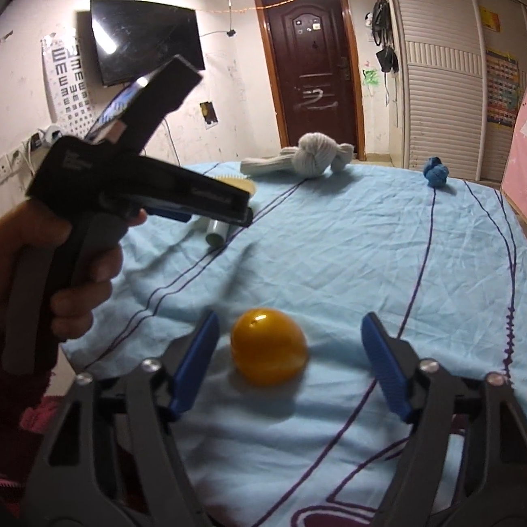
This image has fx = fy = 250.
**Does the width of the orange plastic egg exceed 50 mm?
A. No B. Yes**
A. No

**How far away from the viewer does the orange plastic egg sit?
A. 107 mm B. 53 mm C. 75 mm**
A. 107 mm

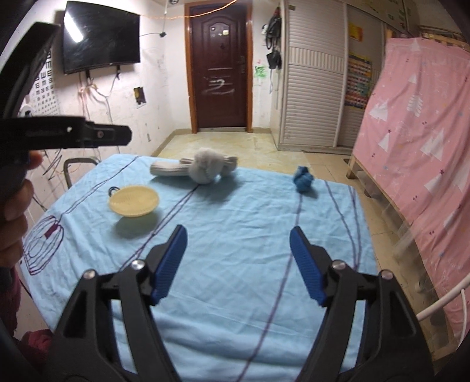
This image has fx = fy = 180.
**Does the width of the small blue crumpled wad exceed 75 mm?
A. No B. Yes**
A. No

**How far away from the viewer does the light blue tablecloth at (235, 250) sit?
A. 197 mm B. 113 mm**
A. 197 mm

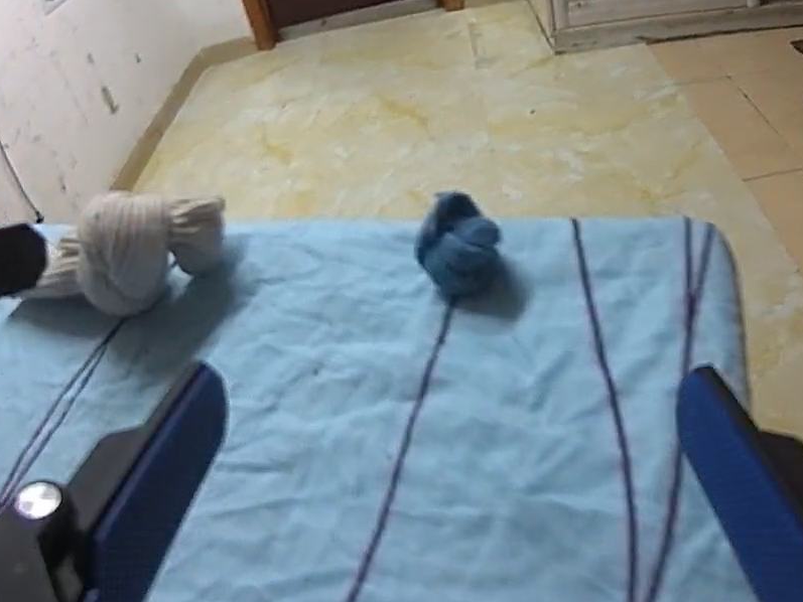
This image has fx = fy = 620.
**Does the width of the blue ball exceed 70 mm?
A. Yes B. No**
B. No

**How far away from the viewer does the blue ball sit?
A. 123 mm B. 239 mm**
B. 239 mm

